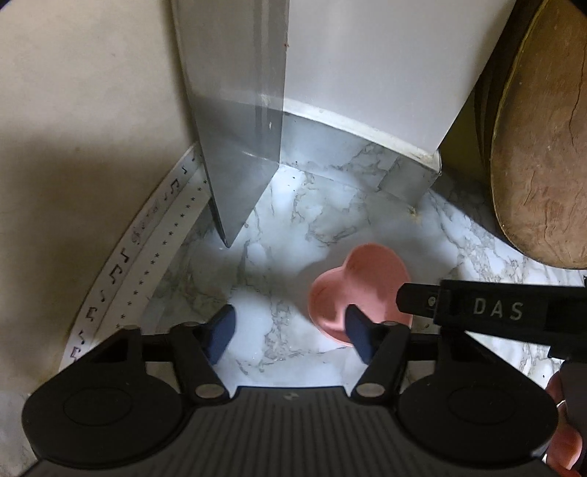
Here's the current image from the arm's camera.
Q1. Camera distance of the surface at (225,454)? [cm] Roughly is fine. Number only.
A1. 4

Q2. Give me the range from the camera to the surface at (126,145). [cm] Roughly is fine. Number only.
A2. 9

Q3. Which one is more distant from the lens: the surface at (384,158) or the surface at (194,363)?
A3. surface at (384,158)

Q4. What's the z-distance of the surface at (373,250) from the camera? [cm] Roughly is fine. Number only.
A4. 18

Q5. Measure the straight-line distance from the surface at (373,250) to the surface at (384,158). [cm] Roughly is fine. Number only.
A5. 7

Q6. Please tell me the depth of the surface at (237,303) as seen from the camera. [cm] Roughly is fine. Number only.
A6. 18

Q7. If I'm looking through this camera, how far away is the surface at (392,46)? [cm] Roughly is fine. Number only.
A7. 13

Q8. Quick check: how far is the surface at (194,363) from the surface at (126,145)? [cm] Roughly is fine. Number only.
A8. 8

